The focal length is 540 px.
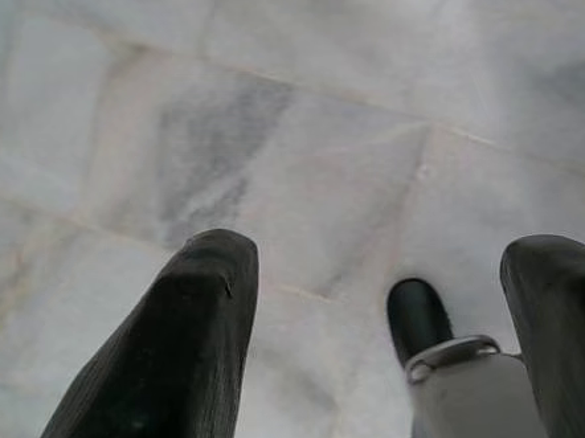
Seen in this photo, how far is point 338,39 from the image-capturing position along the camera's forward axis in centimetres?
67.3

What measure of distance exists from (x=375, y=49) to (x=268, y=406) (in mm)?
462

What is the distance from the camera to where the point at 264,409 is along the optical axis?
0.676 metres

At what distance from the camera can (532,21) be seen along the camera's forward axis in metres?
0.627

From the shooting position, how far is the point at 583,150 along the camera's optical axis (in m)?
0.611

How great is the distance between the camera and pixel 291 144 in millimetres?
681

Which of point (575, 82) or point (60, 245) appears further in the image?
point (60, 245)

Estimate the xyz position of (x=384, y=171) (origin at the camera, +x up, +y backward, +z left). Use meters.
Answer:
(0.058, -0.656, -0.113)

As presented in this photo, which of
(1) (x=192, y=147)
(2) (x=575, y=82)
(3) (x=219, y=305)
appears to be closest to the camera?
(3) (x=219, y=305)

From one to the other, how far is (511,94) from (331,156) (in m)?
0.231

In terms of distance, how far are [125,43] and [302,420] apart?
535mm

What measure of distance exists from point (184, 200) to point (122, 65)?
0.198 m

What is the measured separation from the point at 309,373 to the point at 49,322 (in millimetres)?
353

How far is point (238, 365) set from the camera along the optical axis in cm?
8.6

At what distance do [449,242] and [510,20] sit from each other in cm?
28.0

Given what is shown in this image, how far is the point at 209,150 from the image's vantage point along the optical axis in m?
0.703

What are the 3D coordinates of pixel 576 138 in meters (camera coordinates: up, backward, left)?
(0.096, -0.613, -0.338)

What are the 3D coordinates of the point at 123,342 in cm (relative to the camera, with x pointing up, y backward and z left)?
(-1.4, -6.4, 1.9)

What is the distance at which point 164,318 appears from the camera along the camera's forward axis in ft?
0.219

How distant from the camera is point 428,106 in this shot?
0.648 metres

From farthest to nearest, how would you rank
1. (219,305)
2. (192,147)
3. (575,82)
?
(192,147) → (575,82) → (219,305)

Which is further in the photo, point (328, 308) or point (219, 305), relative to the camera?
point (328, 308)

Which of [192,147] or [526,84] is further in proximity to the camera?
[192,147]
